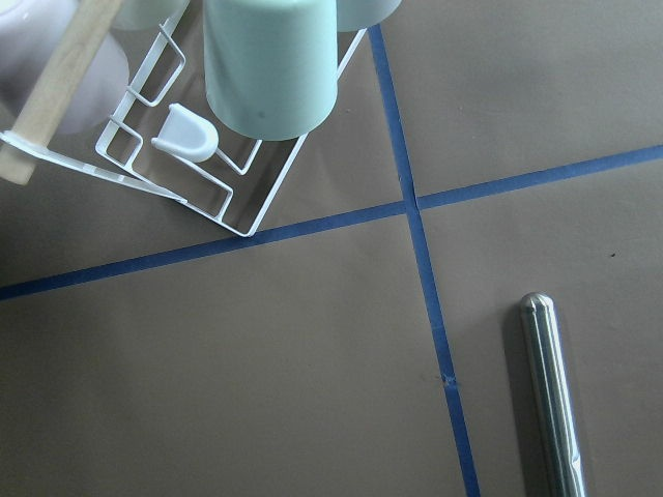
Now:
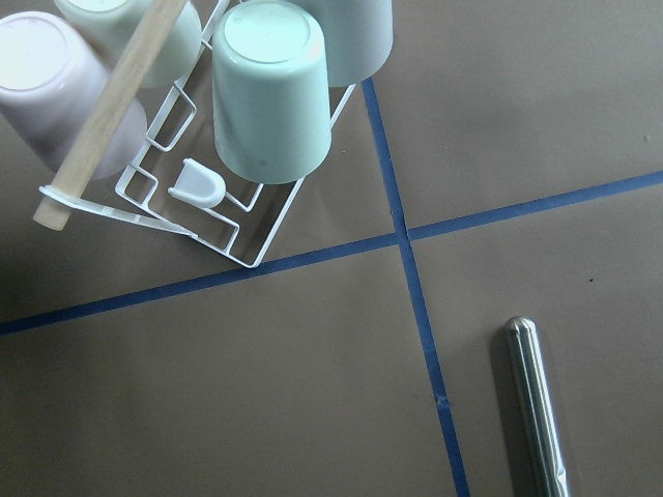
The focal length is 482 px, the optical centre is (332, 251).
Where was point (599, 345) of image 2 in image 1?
[619, 324]
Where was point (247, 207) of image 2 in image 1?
[241, 170]
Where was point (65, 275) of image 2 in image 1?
[42, 243]
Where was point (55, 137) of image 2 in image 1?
[21, 79]
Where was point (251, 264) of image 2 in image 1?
[245, 233]
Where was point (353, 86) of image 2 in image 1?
[362, 34]
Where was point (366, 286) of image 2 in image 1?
[370, 258]
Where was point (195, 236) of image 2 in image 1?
[184, 201]
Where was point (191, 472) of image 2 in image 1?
[180, 455]
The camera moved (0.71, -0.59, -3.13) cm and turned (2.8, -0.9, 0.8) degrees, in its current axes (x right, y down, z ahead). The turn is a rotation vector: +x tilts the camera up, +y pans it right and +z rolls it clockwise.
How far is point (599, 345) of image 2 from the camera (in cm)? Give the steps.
In image 1: (619, 324)
Lens distortion: small
Corrected for the turn = (619, 324) rotated by (-2.8, 0.9, -0.8) degrees = (633, 345)
Shift in x = 633 - 599 = 34 px
Pixels from centre = 633 - 332 = 301 px
Depth = (focal length * move right - pixels from centre * move ahead) / shift = (482 * 0.71 - 301 * (-3.13)) / 34 = (342.22 - (-942.13)) / 34 = 1284.35 / 34 = 37.8 cm
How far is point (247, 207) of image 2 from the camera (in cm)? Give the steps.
In image 1: (241, 170)
Lens distortion: small
Corrected for the turn = (241, 170) rotated by (-2.8, 0.9, -0.8) degrees = (248, 195)
Shift in y = 195 - 207 = -12 px
Pixels from centre = 195 - 251 = -56 px
Depth = (focal length * move down - pixels from centre * move ahead) / shift = (482 * (-0.59) - (-56) * (-3.13)) / (-12) = (-284.38 - 175.28) / (-12) = -459.66 / (-12) = 38.3 cm
